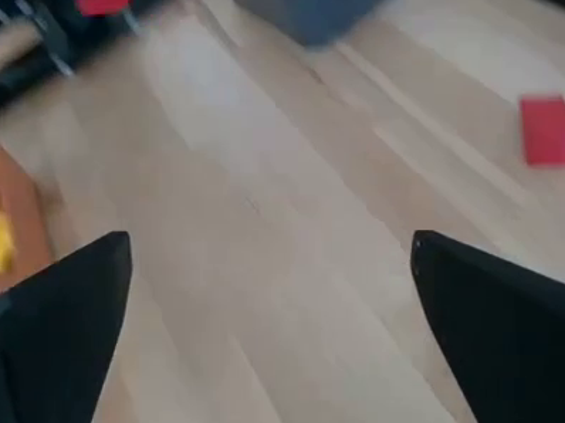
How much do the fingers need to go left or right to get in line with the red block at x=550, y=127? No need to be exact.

I'd say 22 cm right.

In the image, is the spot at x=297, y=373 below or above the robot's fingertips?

In the image, the spot at x=297, y=373 is below the robot's fingertips.

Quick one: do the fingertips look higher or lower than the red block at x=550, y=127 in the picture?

In the picture, the fingertips appear lower than the red block at x=550, y=127.

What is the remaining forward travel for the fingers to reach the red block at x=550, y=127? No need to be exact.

22 cm or so.

